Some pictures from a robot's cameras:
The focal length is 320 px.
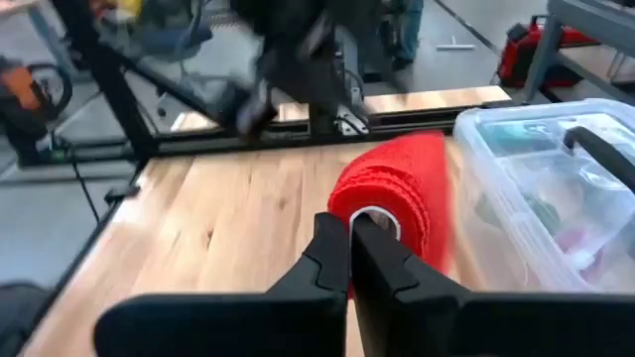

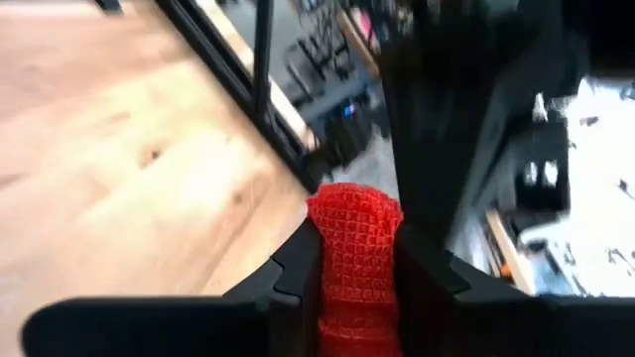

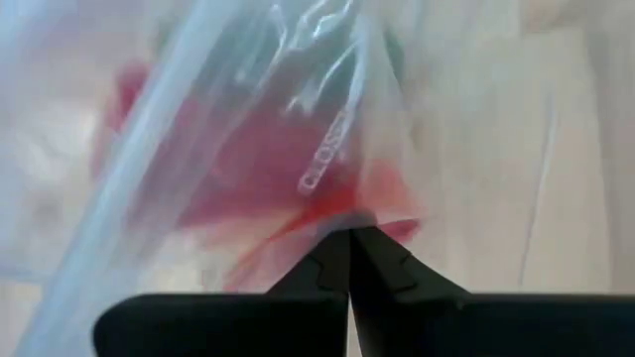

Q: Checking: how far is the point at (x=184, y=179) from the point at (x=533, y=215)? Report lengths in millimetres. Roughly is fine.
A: 177 millimetres
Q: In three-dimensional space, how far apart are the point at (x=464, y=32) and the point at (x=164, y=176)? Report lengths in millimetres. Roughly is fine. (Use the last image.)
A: 174 millimetres
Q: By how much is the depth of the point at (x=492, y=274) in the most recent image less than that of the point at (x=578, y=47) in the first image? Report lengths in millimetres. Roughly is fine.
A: 1513 millimetres
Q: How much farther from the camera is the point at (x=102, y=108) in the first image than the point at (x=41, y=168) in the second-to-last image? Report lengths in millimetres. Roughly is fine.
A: 2537 millimetres
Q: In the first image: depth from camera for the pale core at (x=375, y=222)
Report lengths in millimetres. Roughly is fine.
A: 99 millimetres
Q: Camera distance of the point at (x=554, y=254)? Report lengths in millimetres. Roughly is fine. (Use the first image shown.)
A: 222 millimetres
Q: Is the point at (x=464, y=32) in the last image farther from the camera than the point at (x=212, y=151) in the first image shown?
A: nope
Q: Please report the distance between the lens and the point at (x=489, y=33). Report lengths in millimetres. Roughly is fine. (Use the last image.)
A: 156 millimetres
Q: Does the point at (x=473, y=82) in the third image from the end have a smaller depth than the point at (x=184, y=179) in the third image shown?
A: nope
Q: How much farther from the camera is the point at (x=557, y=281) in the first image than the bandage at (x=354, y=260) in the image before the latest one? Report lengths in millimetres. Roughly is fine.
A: 126 millimetres
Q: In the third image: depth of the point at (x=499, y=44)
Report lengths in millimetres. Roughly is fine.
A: 155 millimetres
